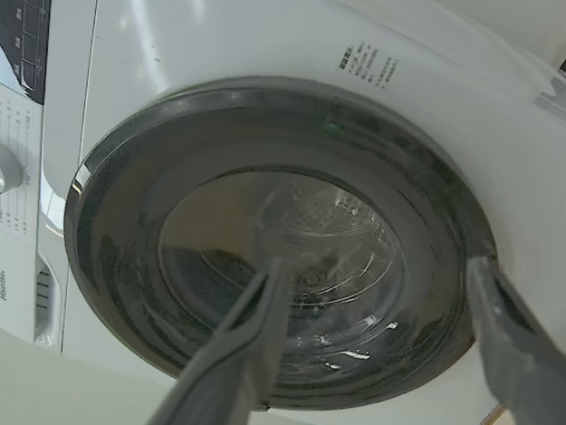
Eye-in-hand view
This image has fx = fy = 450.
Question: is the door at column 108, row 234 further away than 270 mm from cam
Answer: yep

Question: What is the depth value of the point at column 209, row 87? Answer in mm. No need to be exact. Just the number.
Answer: 406

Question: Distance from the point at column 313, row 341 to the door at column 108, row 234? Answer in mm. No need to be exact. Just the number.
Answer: 307

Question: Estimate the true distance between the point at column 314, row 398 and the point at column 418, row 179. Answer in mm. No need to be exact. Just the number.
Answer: 388

